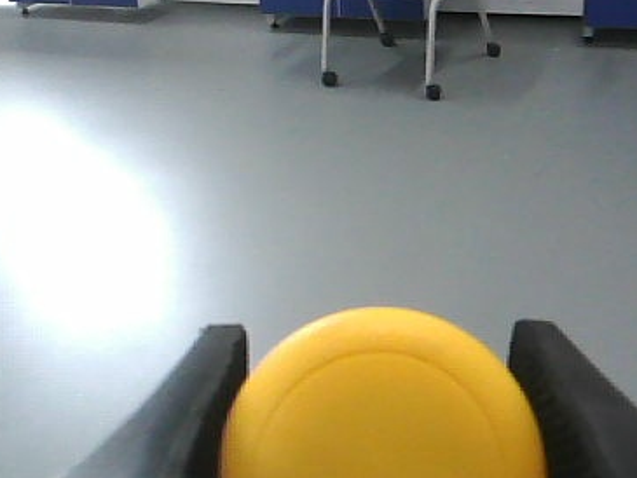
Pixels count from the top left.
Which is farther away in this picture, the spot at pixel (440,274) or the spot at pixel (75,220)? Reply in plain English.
the spot at pixel (75,220)

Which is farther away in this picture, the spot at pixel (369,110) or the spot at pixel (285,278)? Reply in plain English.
the spot at pixel (369,110)

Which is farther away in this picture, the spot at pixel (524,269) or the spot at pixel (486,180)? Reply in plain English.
the spot at pixel (486,180)

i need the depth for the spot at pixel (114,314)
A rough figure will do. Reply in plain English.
Estimated at 205 centimetres.

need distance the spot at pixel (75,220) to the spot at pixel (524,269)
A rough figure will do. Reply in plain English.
Estimated: 125 centimetres.

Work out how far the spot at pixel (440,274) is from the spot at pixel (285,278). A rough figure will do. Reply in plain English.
Just about 37 centimetres.

